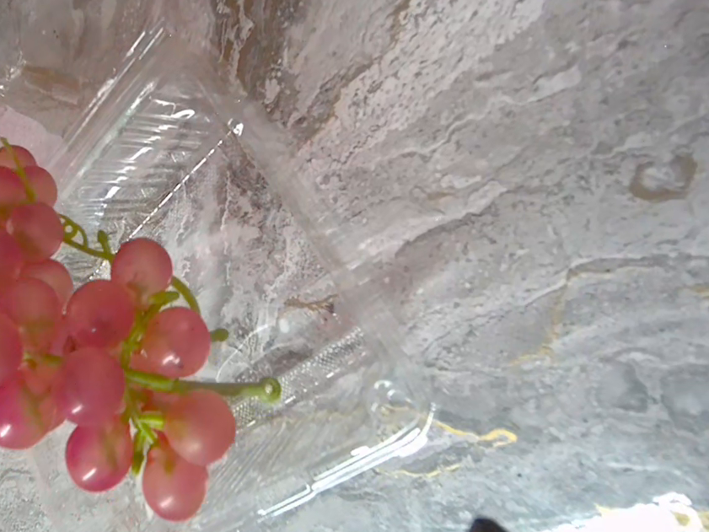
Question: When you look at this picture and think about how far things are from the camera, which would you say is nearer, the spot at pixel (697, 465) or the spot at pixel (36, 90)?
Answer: The spot at pixel (697, 465) is closer.

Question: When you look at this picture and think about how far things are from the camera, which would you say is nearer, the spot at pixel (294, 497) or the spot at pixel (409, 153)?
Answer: The spot at pixel (409, 153) is closer.

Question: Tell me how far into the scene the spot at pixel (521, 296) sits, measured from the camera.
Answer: That's 20.4 centimetres.

